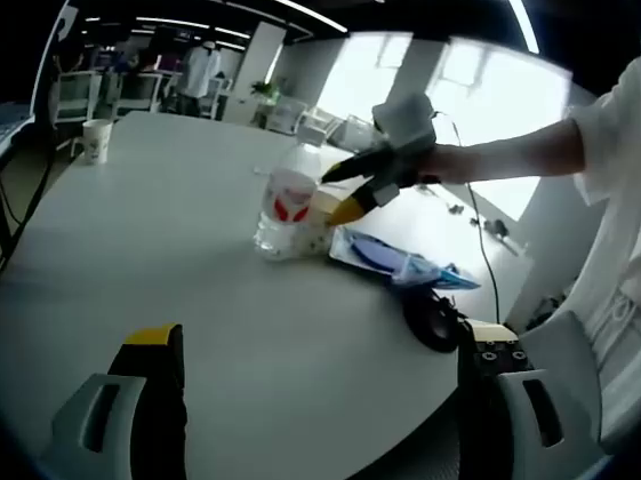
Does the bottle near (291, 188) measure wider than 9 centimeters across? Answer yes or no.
no
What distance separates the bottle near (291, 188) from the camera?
roughly 27.0 centimeters
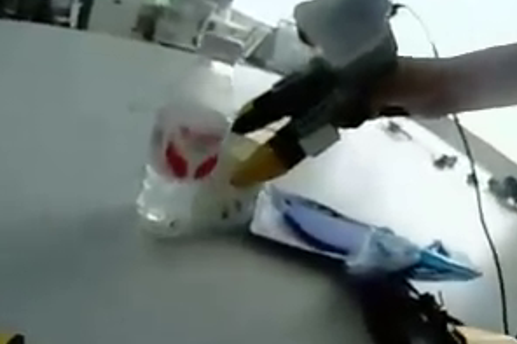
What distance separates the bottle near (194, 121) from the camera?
roughly 27.4 centimeters
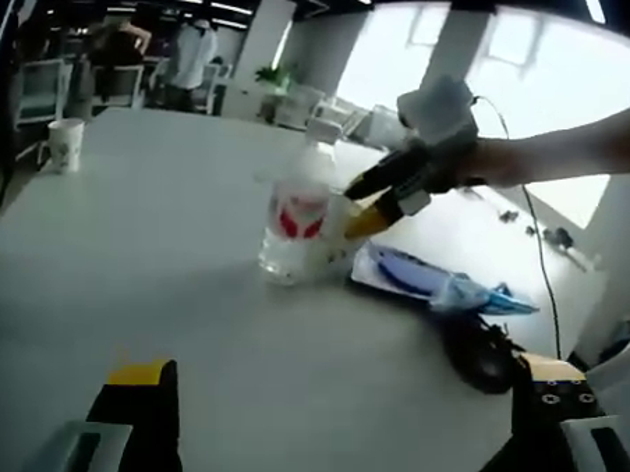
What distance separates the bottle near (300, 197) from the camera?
roughly 26.8 centimeters
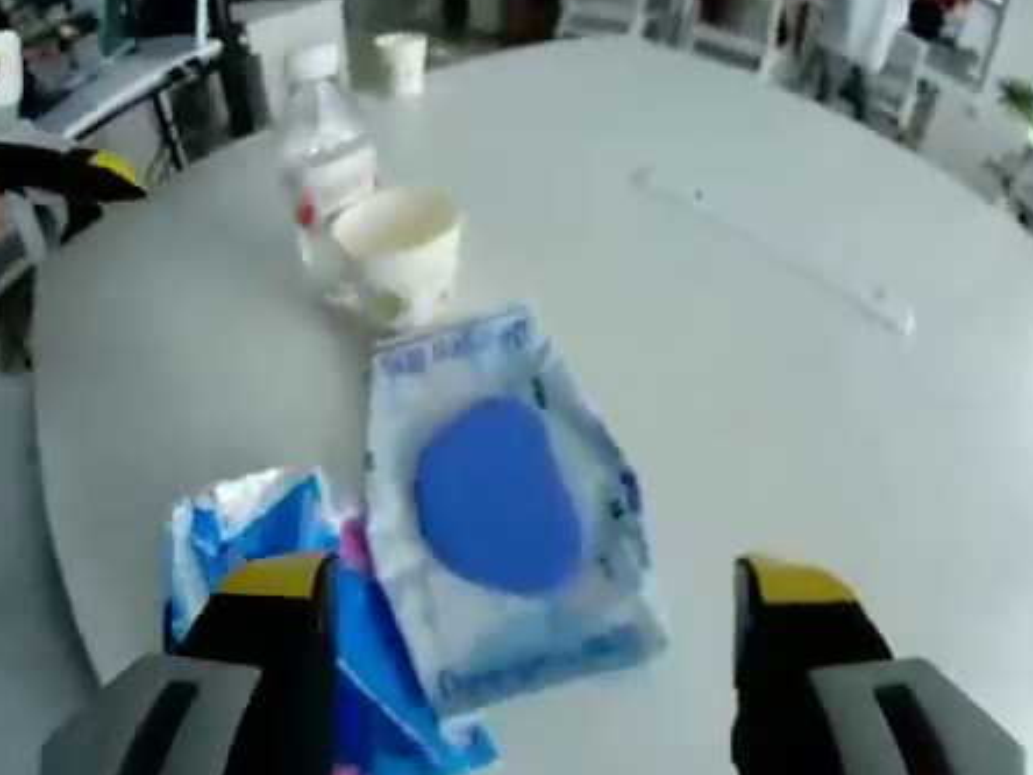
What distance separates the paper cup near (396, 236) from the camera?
roughly 27.4 centimeters
